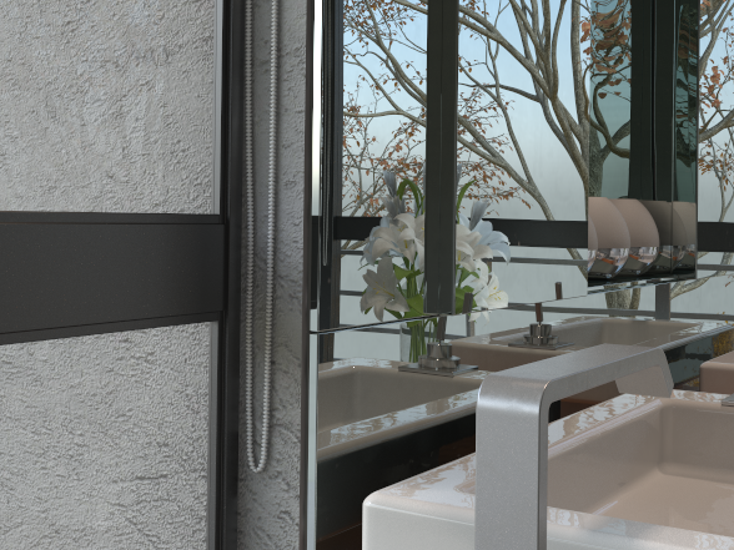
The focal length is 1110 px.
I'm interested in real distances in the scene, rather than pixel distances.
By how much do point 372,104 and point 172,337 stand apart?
3999mm

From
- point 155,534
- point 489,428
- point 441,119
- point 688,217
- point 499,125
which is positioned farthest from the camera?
point 155,534

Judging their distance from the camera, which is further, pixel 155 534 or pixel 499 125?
pixel 155 534

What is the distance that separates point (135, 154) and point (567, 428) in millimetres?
4237

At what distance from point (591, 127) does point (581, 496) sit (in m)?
1.00

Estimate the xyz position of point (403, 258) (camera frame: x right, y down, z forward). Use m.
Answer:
(0.04, -0.02, 1.08)

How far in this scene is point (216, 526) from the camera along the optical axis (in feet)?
3.21

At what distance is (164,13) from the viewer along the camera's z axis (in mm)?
5088

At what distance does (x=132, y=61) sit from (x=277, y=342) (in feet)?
14.5

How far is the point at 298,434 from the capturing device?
0.96m

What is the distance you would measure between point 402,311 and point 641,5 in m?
1.13

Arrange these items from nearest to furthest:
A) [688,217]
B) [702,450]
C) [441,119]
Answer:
[441,119] → [702,450] → [688,217]

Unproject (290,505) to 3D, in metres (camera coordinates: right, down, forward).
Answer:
(-0.07, 0.20, 0.97)

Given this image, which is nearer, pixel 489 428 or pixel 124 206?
pixel 489 428

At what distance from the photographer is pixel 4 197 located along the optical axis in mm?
5057

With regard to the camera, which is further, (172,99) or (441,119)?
(172,99)

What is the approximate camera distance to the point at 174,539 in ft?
15.3

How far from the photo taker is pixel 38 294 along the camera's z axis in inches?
30.8

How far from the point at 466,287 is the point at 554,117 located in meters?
0.31

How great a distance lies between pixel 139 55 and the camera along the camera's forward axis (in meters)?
5.23

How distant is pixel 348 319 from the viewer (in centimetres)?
100

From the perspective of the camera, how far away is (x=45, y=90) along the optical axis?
205 inches

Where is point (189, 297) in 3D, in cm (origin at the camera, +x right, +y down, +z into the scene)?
(-15, 2, 93)
